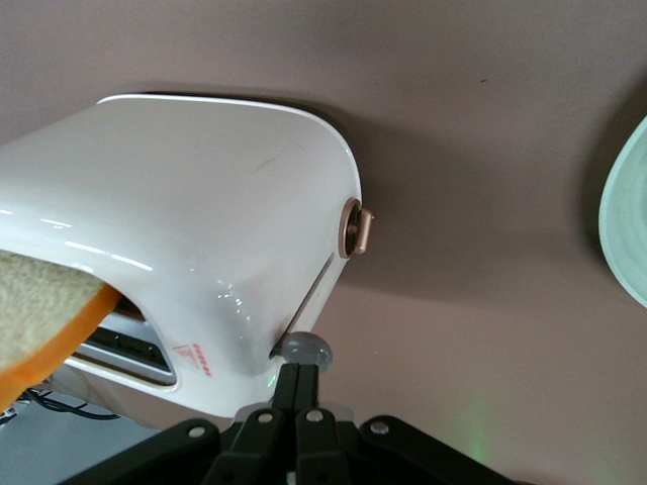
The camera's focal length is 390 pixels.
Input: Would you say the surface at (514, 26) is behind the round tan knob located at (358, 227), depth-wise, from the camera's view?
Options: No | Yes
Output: No
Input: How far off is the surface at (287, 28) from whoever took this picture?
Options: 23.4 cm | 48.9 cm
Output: 23.4 cm
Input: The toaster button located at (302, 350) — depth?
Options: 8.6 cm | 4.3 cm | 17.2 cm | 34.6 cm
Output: 17.2 cm
